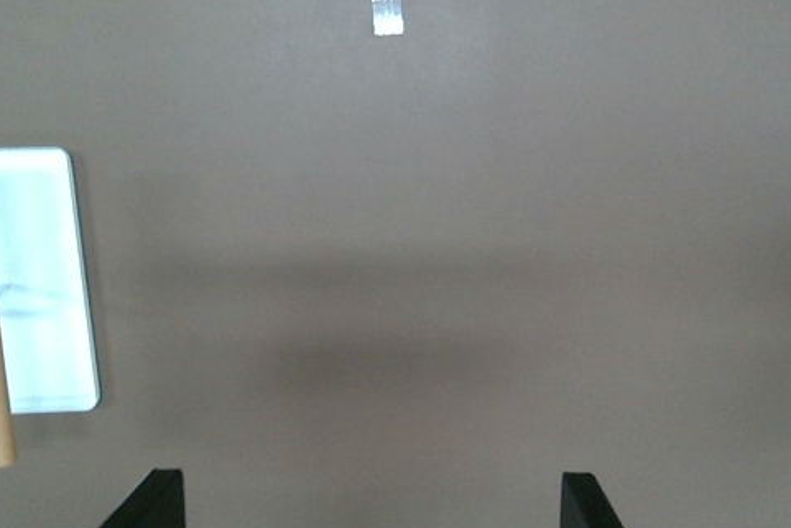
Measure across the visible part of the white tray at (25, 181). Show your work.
Actual span ≈ 24.3 cm
Edges: (3, 148), (37, 412)
Span in the image = √((37 - 3)² + (412 - 148)²) = 266 px
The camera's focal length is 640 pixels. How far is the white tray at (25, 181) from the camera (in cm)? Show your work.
Distance = focal length × actual span / span in the image = 640 × 24.3 / 266 = 58.5 cm
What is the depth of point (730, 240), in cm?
60.2
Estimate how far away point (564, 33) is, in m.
0.556
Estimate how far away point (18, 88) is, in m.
0.538
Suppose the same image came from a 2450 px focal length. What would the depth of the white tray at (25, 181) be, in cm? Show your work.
Distance = focal length × actual span / span in the image = 2450 × 24.3 / 266 = 223.8 cm
